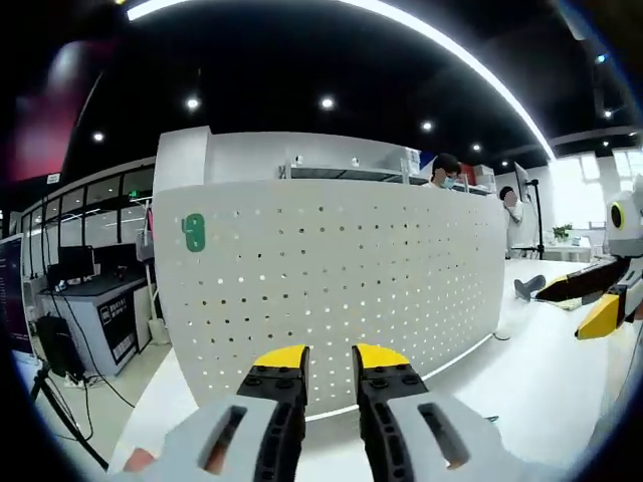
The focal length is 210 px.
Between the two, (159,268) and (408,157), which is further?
(408,157)

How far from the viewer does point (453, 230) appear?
1.108 ft

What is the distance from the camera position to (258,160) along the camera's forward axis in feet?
8.376

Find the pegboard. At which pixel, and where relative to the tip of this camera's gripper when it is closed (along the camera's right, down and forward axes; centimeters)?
(333,281), offset (1.0, -0.5, 14.5)

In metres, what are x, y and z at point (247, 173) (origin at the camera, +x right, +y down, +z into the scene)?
(-1.026, -0.941, 2.506)

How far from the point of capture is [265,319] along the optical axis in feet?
0.802

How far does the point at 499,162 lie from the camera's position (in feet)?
12.273

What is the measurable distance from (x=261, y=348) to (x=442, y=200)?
0.367 meters

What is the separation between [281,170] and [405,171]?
1.601m

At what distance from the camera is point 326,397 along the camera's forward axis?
27.2 cm

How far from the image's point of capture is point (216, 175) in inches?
93.26

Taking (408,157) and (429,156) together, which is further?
(429,156)

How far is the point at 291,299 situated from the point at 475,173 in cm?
546.7

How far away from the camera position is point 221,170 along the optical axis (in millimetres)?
2391

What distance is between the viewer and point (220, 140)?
2377 millimetres

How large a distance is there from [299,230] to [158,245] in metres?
0.183

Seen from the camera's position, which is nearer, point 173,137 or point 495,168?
point 173,137

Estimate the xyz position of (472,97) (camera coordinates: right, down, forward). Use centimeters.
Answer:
(221.3, -224.8, 204.7)
